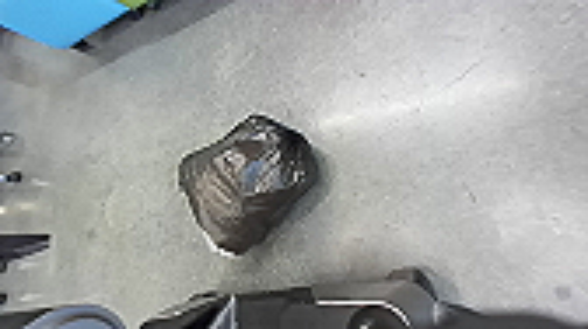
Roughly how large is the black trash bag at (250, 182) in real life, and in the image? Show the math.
Real span: about 33.3 cm
Edges: (197, 215), (310, 145)
Span in the image = sqrt((310 - 197)^2 + (215 - 145)^2) = 133 px
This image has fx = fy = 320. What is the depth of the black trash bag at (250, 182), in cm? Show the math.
Distance from the camera = focal length * real span / span in the image = 320 * 33.3 / 133 = 80.1 cm
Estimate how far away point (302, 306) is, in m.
0.553
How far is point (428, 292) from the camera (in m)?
0.640
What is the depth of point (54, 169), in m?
1.659
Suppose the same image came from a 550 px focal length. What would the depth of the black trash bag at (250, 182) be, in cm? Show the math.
Distance from the camera = focal length * real span / span in the image = 550 * 33.3 / 133 = 137.7 cm
